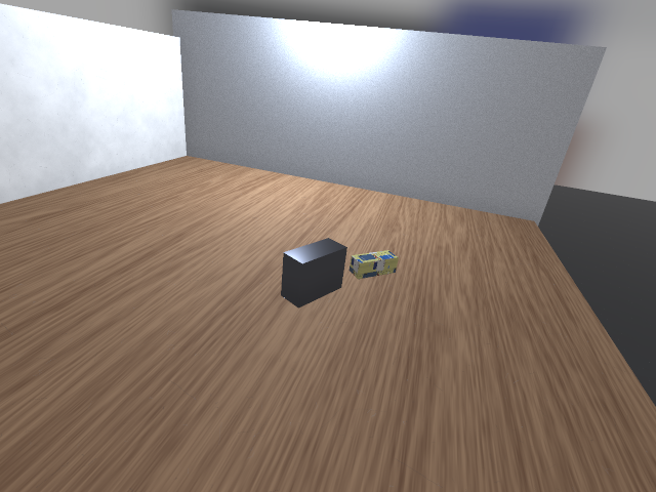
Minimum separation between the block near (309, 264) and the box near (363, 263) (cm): 3.8 centimeters
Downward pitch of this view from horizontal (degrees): 25°
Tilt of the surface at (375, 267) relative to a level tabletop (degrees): 89°
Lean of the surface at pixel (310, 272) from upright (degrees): 0°
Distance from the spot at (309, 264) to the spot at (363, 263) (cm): 12.0 centimeters
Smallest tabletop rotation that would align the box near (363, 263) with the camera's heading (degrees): 60°
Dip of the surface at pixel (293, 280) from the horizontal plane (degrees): 90°
